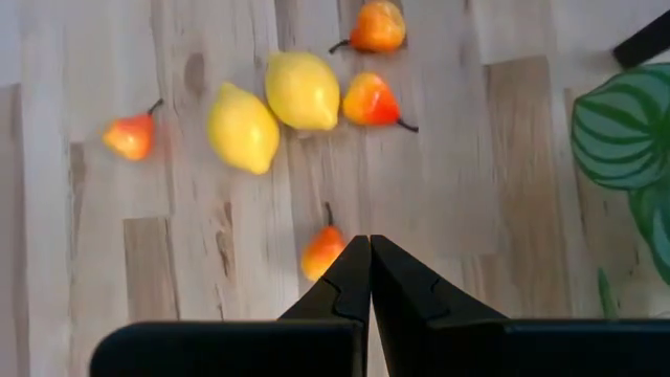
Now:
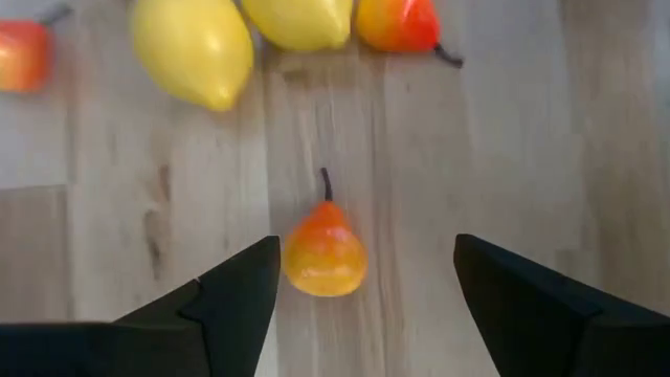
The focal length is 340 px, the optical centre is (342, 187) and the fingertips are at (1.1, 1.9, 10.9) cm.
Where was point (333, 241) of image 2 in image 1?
[332, 253]
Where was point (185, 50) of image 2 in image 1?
[238, 139]
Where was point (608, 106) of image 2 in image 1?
[519, 151]
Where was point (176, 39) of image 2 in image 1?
[233, 135]
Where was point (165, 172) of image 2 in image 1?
[228, 207]
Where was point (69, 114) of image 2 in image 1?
[167, 169]
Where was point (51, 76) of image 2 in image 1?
[153, 146]
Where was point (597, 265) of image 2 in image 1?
[509, 266]
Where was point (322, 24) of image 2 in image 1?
[319, 117]
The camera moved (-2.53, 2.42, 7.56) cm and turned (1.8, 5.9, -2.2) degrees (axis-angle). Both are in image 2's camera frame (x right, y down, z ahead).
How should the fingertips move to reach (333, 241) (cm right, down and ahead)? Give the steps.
Match in image 1: (332, 253)
Lens distortion: small
With the camera's turn undone = (332, 253) rotated by (-1.8, -5.9, 2.2) degrees = (294, 264)
Disparity in x = 294 - 333 = -39 px
Pixels from centre = 294 - 342 = -48 px
Depth = (focal length * move right - pixels from centre * move ahead) / disparity = (340 * (-2.53) - (-48) * 7.56) / (-39) = (-860.2 - (-362.88)) / (-39) = -497.32 / (-39) = 12.8 cm
Right of the camera = (x - centre x) * depth / focal length = (333 - 342) * 12.8 / 340 = -0.3 cm
Down from the camera = (y - centre y) * depth / focal length = (241 - 187) * 12.8 / 340 = 2.0 cm
From the fingertips = (right, down, depth) - fingertips = (-0.3, 2.0, 12.8) - (1.1, 1.9, 10.9) = (-1.4, 0.1, 1.9) cm
Between the fingers? no
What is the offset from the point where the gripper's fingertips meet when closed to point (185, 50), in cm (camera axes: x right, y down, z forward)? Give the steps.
Match in image 1: (238, 139)
Lens distortion: small
With the camera's turn undone = (238, 139) rotated by (-1.8, -5.9, 2.2) degrees = (201, 143)
Disparity in y = 143 - 50 = 93 px
Pixels from centre = 143 - 187 = -44 px
Depth = (focal length * move down - pixels from centre * move ahead) / disparity = (340 * 2.42 - (-44) * 7.56) / 93 = (822.8 - (-332.64)) / 93 = 1155.44 / 93 = 12.4 cm
Right of the camera = (x - centre x) * depth / focal length = (185 - 342) * 12.4 / 340 = -5.7 cm
Down from the camera = (y - centre y) * depth / focal length = (50 - 187) * 12.4 / 340 = -5.0 cm
From the fingertips = (right, down, depth) - fingertips = (-5.7, -5.0, 12.4) - (1.1, 1.9, 10.9) = (-6.8, -6.9, 1.5) cm
Between the fingers? no
